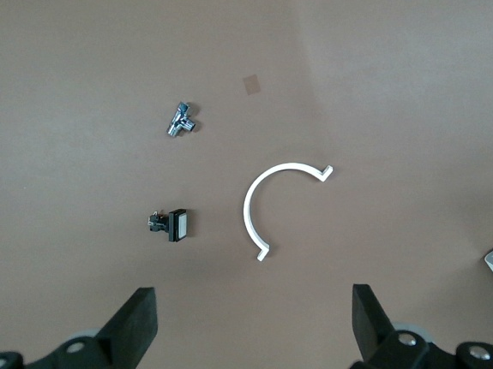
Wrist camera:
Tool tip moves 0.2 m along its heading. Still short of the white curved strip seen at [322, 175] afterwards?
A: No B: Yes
B

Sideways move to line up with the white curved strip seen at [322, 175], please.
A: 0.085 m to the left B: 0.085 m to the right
B

